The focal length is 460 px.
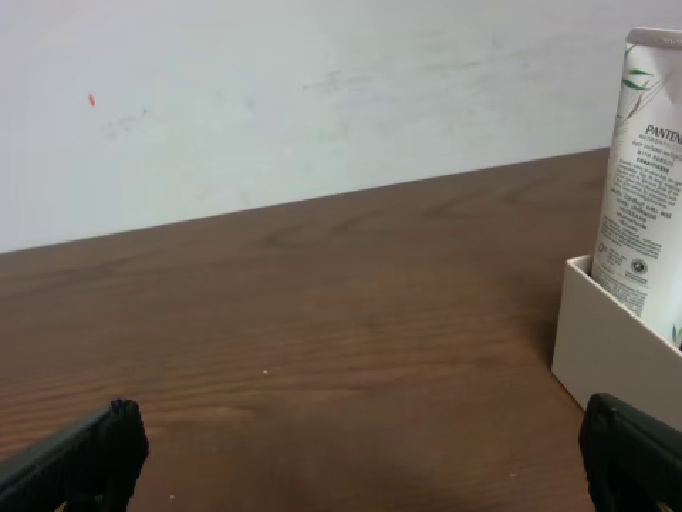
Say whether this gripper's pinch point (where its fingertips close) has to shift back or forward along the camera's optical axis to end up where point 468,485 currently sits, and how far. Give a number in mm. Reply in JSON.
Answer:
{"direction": "forward", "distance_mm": 158}

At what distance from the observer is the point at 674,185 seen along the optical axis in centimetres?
20.1

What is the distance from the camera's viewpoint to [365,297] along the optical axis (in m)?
0.414

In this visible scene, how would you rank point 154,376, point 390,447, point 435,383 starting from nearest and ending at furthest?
point 390,447 < point 435,383 < point 154,376

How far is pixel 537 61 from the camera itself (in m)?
0.566

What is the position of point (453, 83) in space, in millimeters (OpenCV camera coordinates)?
(140, -213, 565)

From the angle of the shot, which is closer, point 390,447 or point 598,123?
point 390,447

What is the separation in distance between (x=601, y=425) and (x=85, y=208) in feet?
2.040

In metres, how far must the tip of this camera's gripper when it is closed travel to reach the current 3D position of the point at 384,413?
0.221

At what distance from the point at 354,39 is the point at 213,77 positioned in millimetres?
166

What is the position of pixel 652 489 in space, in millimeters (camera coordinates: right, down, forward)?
(51, 38, 72)

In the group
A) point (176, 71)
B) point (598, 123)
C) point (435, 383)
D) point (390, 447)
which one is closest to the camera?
point (390, 447)

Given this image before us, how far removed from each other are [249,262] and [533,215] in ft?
1.034

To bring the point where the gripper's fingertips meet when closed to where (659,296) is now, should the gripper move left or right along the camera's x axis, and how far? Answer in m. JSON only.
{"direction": "right", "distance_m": 0.153}

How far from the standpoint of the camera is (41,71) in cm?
50.2

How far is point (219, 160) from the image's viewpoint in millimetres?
572

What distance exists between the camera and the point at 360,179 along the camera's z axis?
0.612 meters

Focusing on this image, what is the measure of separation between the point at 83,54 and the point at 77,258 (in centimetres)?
22.7

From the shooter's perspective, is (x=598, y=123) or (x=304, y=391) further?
(x=598, y=123)

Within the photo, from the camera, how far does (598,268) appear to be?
24.9 cm

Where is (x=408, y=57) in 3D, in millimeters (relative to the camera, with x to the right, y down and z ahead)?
(80, -234, 543)

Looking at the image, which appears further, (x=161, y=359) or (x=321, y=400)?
(x=161, y=359)

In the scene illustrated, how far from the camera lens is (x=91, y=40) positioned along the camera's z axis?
1.619 ft

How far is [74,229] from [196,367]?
342 mm

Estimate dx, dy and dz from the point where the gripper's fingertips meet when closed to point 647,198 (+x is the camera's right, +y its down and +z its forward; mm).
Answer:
(143, -61, 118)

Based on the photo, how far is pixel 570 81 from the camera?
0.584 metres

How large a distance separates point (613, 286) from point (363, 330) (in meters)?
0.192
